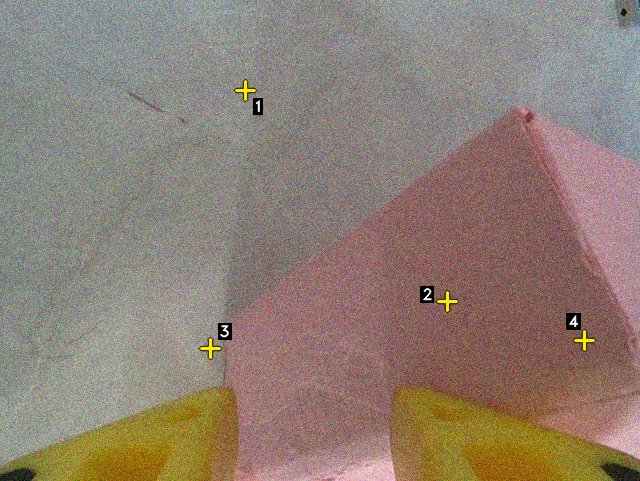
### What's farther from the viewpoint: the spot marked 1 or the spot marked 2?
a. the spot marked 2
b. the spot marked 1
b

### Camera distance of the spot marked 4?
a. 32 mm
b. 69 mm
b

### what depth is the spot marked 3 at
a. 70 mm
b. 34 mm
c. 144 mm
c

